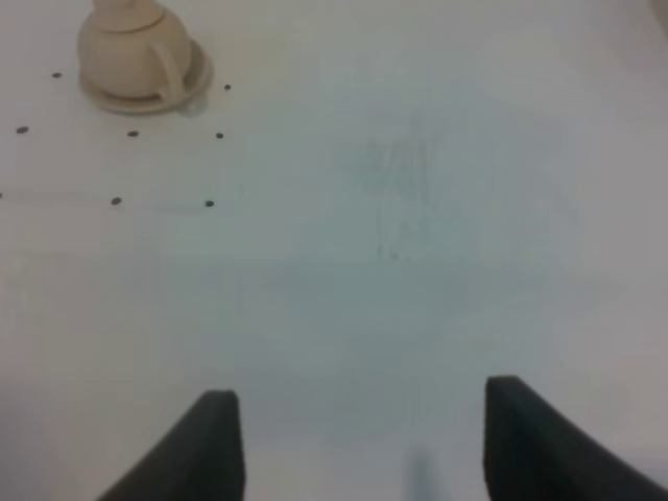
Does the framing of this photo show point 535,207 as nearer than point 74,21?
Yes

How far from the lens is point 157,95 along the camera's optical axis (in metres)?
0.528

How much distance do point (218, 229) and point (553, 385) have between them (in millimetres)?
249

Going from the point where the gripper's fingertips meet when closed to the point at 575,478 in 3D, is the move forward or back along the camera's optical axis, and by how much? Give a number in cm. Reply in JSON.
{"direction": "back", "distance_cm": 3.8}

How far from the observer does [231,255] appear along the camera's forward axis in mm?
446

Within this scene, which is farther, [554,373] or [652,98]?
[652,98]

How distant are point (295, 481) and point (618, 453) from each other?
7.36 inches

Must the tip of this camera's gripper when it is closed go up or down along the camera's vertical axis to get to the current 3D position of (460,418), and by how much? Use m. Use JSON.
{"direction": "down", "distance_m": 0.070}

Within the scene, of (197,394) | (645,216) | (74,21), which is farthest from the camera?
(74,21)

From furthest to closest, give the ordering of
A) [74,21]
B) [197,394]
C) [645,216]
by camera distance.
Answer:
[74,21], [645,216], [197,394]

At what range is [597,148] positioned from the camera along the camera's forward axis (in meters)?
0.521

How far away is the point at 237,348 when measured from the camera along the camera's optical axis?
406 millimetres

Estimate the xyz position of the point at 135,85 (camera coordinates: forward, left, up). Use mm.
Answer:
(506, 159, 131)

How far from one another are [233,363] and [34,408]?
0.383ft

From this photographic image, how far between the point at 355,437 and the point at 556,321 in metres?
0.155

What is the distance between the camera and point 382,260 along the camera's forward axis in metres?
0.447

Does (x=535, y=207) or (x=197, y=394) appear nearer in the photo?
(x=197, y=394)

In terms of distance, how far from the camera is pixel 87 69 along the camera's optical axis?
0.507m

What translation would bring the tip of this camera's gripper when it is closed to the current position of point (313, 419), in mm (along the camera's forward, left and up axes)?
(259, 16, -70)

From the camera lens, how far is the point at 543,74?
0.578 meters

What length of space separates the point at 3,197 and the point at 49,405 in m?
0.174

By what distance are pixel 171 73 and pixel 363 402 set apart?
30.3 cm

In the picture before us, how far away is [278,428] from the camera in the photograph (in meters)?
0.376

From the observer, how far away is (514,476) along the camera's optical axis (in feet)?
0.333

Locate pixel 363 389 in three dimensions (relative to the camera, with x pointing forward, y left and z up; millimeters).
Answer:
(392, -17, -85)

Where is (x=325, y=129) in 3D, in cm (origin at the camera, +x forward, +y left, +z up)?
(52.5, 0.9, 10.0)

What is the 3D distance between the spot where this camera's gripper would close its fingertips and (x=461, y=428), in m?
0.277
